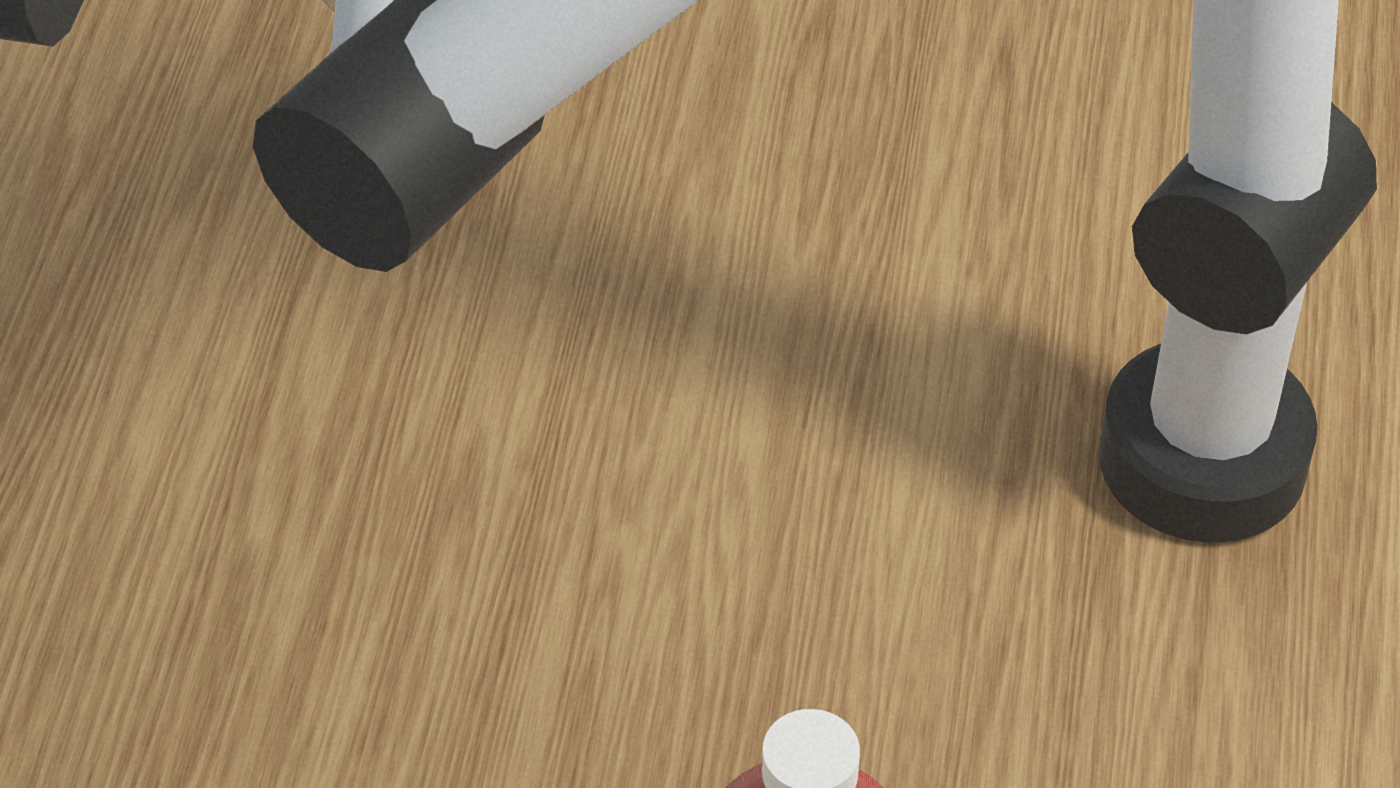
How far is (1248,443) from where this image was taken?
122.3 centimetres

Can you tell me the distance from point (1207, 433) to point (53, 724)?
458mm

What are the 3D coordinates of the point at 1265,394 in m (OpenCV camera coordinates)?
(0.218, 0.000, 1.203)

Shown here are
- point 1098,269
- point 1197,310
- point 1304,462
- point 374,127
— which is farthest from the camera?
point 1098,269

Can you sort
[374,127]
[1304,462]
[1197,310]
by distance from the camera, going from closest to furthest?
1. [374,127]
2. [1197,310]
3. [1304,462]

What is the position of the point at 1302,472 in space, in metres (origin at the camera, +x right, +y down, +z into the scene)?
(0.238, 0.031, 1.233)

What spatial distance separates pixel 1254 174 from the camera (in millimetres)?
1106

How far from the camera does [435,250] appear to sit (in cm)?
134.2

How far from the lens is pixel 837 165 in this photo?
4.511 feet

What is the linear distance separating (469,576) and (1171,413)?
0.929ft

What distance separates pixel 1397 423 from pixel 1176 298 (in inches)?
6.93

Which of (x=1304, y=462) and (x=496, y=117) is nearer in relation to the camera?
(x=496, y=117)

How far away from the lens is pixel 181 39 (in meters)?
1.423

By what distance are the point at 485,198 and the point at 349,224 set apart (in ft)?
1.247

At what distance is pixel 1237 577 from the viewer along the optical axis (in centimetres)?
123.4

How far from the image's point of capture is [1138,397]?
1247 mm

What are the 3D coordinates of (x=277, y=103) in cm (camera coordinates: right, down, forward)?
(-13.1, -9.0, 96.9)

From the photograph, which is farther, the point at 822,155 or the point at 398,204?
the point at 822,155

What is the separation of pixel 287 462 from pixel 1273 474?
0.395 metres

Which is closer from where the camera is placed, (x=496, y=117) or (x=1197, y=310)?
(x=496, y=117)

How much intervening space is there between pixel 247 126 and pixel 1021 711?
1.469 ft

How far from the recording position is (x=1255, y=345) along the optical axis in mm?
1174

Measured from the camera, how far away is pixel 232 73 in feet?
4.625
